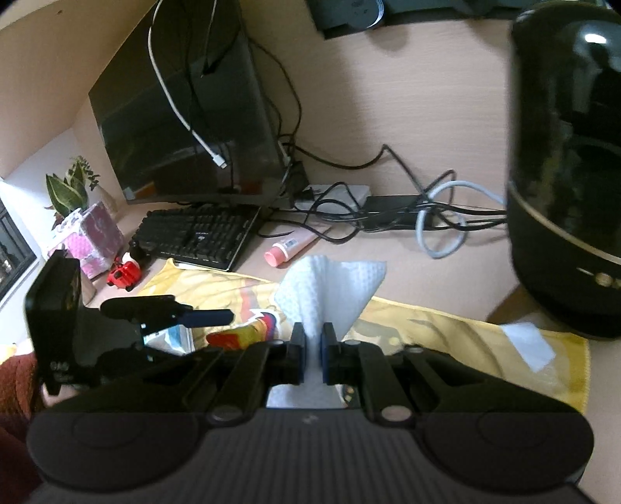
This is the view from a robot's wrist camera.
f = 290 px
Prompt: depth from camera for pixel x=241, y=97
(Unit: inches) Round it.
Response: Roughly 13in

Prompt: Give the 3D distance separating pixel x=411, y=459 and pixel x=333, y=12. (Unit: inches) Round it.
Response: Roughly 18in

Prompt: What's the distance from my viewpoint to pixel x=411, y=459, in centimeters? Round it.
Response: Roughly 4cm

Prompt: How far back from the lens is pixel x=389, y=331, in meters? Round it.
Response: Roughly 0.29m

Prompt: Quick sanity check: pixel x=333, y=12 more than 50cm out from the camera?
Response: No

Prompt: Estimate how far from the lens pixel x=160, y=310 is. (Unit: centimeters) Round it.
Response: Roughly 25cm

